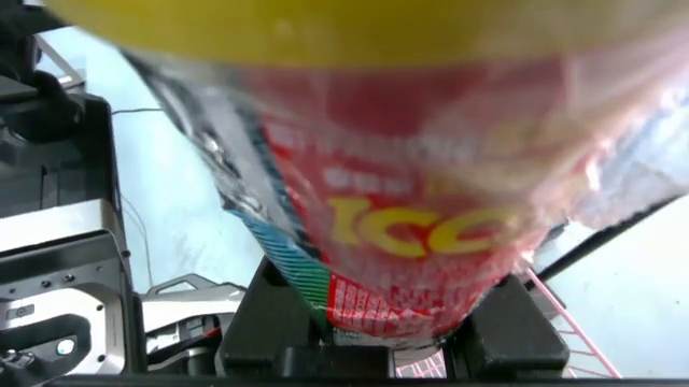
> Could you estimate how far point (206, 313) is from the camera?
About 88.2 cm.
